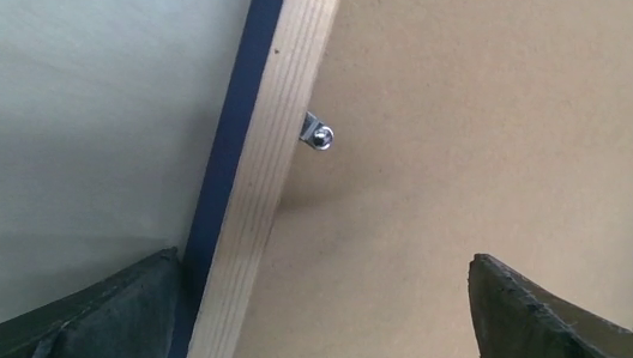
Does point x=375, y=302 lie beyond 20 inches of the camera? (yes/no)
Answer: no
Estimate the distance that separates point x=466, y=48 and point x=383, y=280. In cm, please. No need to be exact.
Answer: I'd say 9 centimetres.
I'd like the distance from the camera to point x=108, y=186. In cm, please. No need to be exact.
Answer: Estimated at 14 centimetres.
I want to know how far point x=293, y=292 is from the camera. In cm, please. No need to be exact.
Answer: It's about 18 centimetres away.
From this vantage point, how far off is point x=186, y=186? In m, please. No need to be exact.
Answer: Approximately 0.15 metres.
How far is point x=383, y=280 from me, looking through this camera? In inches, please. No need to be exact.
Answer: Roughly 8 inches.
